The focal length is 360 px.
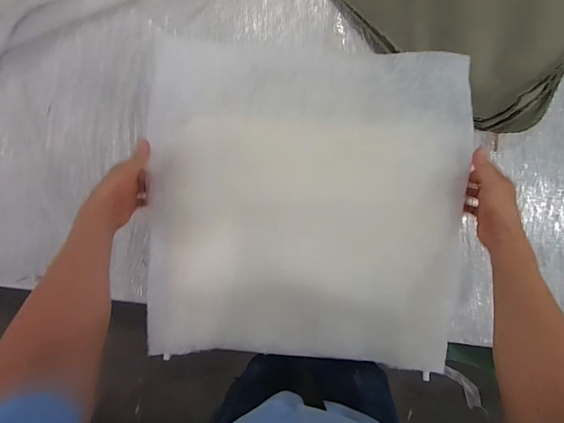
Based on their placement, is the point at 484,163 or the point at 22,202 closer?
the point at 484,163

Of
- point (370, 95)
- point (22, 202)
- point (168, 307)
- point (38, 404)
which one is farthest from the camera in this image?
point (22, 202)

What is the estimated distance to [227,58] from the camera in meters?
0.60

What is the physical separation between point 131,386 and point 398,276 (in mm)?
1244

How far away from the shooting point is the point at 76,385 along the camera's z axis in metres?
0.41

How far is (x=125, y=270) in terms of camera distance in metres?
0.71

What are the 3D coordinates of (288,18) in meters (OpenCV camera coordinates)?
(0.012, -0.346, 0.626)

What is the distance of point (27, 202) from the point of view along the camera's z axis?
706 millimetres

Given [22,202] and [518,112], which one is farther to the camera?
[22,202]

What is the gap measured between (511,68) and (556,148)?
19.1cm

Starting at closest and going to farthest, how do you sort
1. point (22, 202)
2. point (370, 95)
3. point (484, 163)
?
point (484, 163), point (370, 95), point (22, 202)

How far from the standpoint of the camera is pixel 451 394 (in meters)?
1.28

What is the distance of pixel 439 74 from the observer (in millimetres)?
540

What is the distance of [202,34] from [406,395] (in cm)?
136.3

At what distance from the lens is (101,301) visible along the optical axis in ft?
1.51

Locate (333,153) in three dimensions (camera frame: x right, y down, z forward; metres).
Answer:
(0.087, -0.096, 0.589)

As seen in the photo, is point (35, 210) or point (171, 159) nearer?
point (171, 159)

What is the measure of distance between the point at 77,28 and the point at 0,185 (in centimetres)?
32.6

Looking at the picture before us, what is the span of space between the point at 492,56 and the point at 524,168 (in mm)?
209

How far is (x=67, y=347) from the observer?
41.2cm

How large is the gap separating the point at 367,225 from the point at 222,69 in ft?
1.17

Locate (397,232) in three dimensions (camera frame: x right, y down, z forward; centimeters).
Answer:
(19.0, 3.3, 58.1)

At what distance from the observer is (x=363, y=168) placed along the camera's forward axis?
1.918 feet
